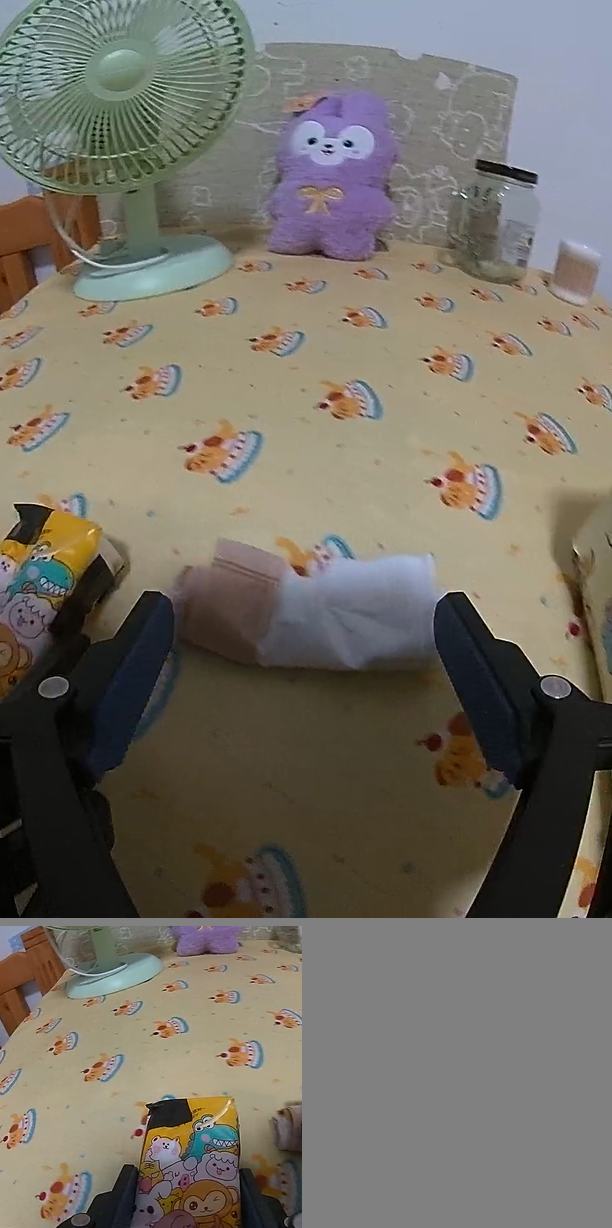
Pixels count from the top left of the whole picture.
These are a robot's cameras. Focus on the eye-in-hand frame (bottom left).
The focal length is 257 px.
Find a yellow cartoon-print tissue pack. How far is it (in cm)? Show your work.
Location: (191, 1170)
Edge pixels: (139, 1170), (239, 1170)
Apparent size = 239 − 139 = 100 px
Real size ≈ 4.5 cm
Depth = focal length × real size / apparent size = 257 × 4.5 / 100 = 11.6 cm
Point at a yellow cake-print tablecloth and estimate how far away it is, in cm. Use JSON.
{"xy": [223, 1015], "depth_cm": 24.9}
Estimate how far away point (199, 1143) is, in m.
0.116
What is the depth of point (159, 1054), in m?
0.215
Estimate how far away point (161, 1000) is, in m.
0.293
